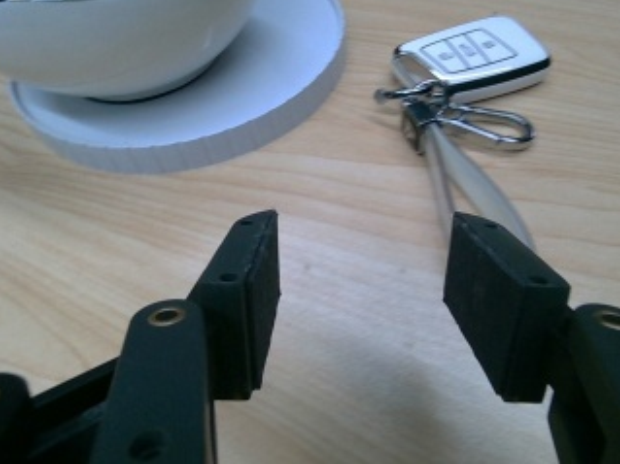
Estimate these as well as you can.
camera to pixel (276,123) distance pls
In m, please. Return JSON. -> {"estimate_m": 0.183}
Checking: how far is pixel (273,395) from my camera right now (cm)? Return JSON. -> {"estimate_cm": 12.6}
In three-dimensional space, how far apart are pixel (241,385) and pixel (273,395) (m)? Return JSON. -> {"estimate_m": 0.056}
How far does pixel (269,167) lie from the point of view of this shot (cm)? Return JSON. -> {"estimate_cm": 17.9}
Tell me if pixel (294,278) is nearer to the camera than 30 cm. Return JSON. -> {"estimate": true}
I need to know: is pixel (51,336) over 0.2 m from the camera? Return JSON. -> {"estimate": false}
